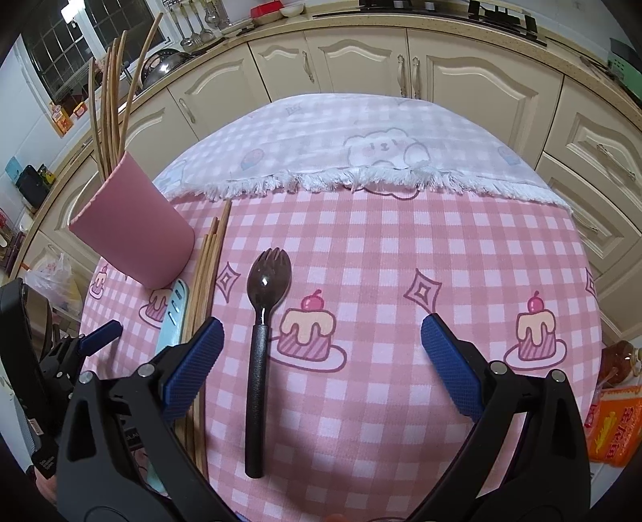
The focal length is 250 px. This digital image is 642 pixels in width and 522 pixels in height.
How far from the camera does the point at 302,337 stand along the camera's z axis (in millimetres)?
148

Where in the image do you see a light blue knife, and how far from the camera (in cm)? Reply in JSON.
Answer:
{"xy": [173, 313], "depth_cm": 17.5}

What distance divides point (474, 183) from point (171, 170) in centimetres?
38.8

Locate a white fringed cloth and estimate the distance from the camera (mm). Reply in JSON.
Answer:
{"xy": [361, 145], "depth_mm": 226}

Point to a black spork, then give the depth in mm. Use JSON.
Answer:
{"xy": [259, 345], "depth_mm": 144}

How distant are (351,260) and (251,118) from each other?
0.939 ft

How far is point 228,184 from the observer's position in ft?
0.791

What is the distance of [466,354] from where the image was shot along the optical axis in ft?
0.249

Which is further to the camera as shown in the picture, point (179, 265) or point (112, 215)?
point (179, 265)

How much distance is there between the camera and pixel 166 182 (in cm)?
29.5

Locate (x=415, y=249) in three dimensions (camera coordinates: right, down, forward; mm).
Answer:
(63, 2, 162)

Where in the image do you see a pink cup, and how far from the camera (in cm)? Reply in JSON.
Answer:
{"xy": [135, 229], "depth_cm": 15.0}

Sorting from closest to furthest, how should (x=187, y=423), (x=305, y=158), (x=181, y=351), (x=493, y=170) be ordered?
(x=181, y=351) < (x=187, y=423) < (x=493, y=170) < (x=305, y=158)

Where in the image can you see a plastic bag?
(52, 277)

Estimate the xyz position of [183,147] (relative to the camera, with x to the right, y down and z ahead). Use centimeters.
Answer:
(-64.4, -45.6, 94.3)

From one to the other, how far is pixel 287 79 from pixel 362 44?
46.8cm

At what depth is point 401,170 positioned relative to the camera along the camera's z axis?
7.70 inches

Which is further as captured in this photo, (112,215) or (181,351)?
(112,215)

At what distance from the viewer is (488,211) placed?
162 mm

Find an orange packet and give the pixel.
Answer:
(614,430)

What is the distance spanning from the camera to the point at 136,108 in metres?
0.672

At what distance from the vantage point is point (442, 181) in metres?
0.183

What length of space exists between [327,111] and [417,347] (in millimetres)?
281
